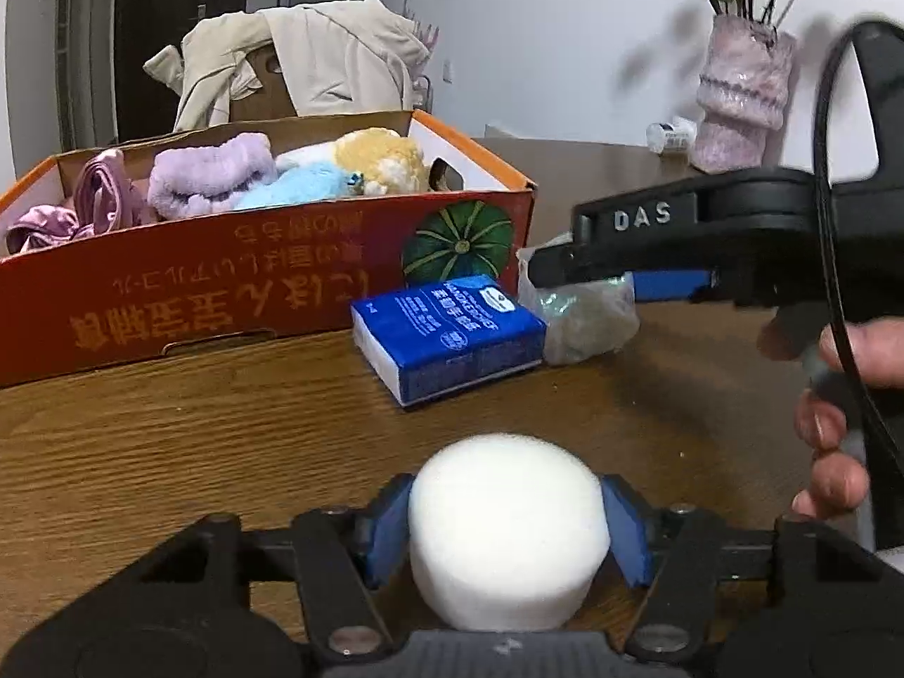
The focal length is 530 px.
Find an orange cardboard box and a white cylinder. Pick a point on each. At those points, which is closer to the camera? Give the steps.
Orange cardboard box: pixel (139, 292), depth ~ 19.0 cm
White cylinder: pixel (510, 540), depth ~ 11.5 cm
Depths: 11.5 < 19.0
Closer: white cylinder
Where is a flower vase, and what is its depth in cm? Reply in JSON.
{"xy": [744, 80], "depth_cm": 57.6}
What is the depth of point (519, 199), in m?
0.251
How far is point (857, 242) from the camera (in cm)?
11.2
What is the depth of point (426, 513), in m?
0.122
